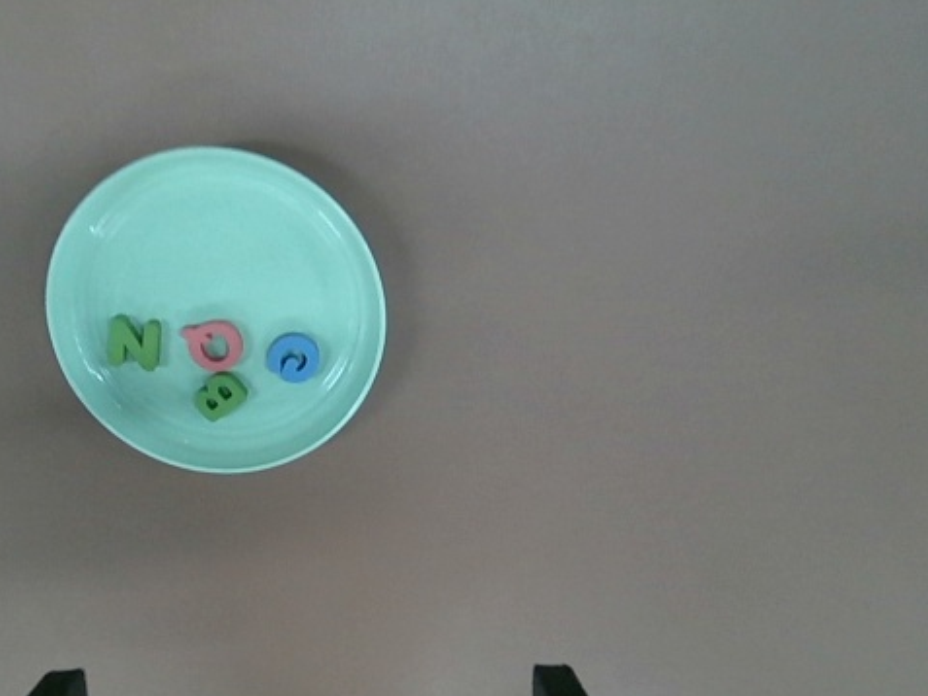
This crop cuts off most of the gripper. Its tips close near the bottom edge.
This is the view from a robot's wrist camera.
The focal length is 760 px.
The end effector reaches the plate near [197, 236] with its fingertips after moving 8.2 centimeters left, 12.6 centimeters up and 29.7 centimeters forward.
